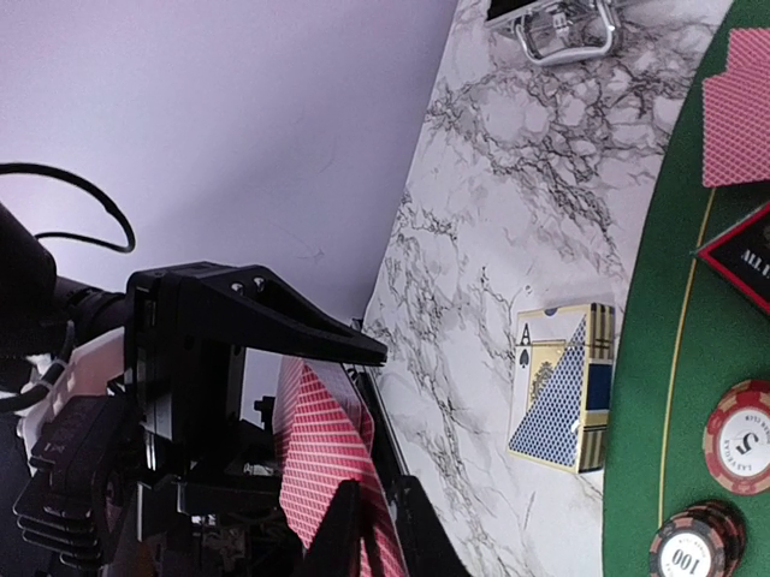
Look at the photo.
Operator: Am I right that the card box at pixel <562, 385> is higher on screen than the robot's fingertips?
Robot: Yes
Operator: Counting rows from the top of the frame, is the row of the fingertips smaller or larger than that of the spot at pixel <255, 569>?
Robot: Smaller
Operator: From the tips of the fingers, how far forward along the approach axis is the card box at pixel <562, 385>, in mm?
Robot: ~98 mm
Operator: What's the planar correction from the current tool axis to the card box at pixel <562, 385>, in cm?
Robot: Right: 10.1 cm; down: 5.1 cm
